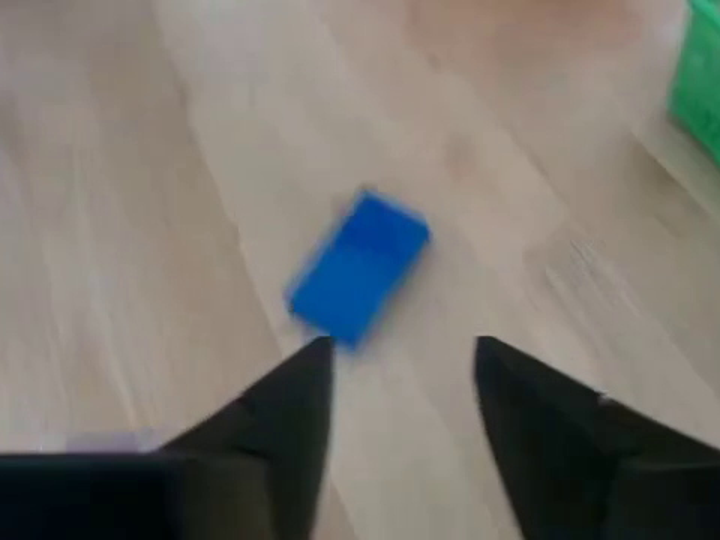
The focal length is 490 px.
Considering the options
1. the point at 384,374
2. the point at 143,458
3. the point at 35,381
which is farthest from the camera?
the point at 35,381

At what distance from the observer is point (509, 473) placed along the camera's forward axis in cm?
8.7

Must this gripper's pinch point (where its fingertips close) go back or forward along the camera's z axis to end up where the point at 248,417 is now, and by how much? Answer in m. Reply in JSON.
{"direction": "back", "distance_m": 0.042}

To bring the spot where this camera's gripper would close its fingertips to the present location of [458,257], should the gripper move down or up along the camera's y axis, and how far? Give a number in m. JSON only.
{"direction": "up", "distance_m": 0.025}

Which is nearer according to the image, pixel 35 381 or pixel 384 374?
pixel 384 374

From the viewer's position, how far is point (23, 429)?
0.686 feet

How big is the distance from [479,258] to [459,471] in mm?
88

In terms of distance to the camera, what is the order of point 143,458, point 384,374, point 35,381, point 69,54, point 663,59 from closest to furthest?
point 143,458 → point 384,374 → point 35,381 → point 663,59 → point 69,54

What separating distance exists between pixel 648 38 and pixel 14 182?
35.1 cm

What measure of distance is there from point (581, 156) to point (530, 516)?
0.189 metres

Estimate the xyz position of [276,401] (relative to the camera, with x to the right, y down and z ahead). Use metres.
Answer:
(-0.012, 0.020, 0.072)

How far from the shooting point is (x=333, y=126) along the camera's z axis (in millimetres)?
254

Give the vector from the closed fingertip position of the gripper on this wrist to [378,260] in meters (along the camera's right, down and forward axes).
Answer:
(-0.002, -0.023, 0.096)

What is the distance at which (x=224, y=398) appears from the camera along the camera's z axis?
203 millimetres

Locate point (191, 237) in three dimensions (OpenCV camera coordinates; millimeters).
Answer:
(-83, -16, 238)

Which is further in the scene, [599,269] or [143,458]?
[599,269]

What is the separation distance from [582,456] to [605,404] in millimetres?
12

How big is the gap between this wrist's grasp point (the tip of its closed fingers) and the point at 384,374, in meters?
0.091

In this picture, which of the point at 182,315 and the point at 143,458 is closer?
the point at 143,458

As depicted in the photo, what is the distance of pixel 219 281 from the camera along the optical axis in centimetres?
22.6

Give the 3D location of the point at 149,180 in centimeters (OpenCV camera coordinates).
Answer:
(-11.2, -4.8, 25.7)

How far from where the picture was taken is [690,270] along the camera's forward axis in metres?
0.197

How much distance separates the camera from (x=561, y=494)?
0.069 metres

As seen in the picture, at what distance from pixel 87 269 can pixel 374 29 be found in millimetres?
204

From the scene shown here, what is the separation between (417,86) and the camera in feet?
0.845

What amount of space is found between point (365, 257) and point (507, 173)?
3.19 inches

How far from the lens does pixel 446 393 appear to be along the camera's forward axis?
19.1 centimetres
